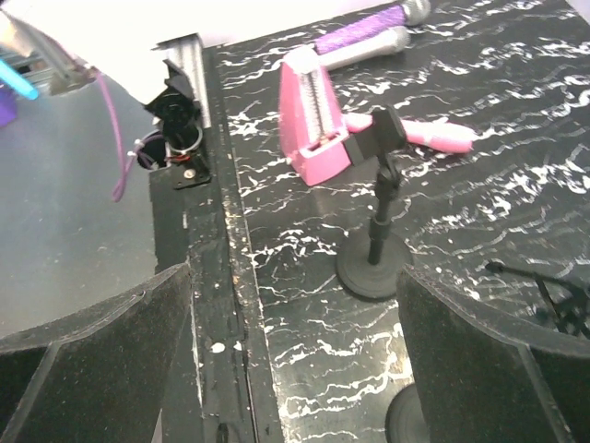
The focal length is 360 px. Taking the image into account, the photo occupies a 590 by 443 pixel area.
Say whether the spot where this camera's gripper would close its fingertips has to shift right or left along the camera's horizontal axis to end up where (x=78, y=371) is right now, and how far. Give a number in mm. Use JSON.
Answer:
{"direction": "left", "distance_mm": 43}

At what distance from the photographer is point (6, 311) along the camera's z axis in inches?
22.51

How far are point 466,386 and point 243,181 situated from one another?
0.56 m

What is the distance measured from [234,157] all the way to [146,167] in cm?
16.8

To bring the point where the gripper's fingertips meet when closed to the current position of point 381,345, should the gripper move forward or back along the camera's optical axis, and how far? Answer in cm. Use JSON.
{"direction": "forward", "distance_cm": 32.2}

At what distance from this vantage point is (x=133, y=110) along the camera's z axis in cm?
74.0

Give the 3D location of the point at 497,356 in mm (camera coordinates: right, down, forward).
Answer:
(42, 27, 74)

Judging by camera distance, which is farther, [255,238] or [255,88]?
[255,88]

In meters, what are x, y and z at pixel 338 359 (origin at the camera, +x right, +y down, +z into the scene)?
(0.057, 0.175, 0.471)

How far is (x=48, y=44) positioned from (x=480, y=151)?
34.09 inches

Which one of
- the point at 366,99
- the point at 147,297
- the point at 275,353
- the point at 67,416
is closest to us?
the point at 67,416

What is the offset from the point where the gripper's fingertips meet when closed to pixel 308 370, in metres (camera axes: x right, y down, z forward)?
(0.018, 0.169, 0.321)

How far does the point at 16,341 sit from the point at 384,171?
279 millimetres

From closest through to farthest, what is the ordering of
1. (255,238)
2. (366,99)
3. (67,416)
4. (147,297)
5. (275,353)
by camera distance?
(67,416)
(147,297)
(275,353)
(255,238)
(366,99)

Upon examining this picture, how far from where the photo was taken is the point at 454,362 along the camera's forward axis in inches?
3.73

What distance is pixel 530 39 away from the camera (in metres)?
0.68

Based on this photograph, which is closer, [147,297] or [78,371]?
[78,371]

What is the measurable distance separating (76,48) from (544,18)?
817 millimetres

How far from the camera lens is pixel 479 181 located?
558 millimetres

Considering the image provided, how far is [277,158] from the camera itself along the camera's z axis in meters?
0.63

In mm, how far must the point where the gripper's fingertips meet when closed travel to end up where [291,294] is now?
378

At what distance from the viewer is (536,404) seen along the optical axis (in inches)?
2.45

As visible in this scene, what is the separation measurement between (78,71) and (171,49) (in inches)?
8.44

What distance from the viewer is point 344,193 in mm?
581

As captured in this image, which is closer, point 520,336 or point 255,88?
point 520,336

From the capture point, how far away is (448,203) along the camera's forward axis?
0.55 meters

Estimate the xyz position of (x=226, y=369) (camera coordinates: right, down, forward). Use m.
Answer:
(-0.094, 0.196, 0.488)
